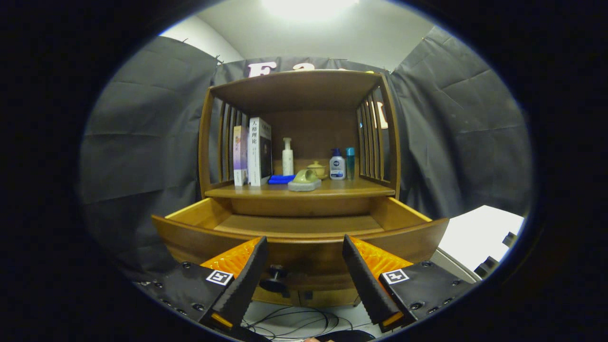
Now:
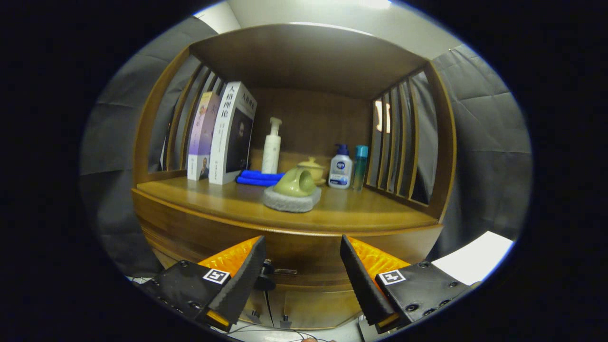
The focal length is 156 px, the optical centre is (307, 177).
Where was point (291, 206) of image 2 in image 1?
[302, 188]
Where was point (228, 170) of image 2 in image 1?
[262, 176]
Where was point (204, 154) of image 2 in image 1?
[244, 168]
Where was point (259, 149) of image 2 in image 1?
[278, 160]
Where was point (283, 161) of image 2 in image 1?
[297, 166]
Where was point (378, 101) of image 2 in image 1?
[358, 111]
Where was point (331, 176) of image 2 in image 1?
[331, 172]
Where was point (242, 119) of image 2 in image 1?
[264, 142]
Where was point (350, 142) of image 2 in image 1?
[342, 145]
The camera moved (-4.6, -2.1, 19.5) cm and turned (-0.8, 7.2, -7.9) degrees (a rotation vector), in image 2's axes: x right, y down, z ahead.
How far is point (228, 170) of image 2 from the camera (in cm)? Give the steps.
Match in image 1: (262, 176)
Lens distortion: too large to triangulate
Depth ≈ 31.3 cm
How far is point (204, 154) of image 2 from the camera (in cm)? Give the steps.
Match in image 1: (244, 168)
Lens distortion: too large to triangulate
Depth ≈ 30.1 cm
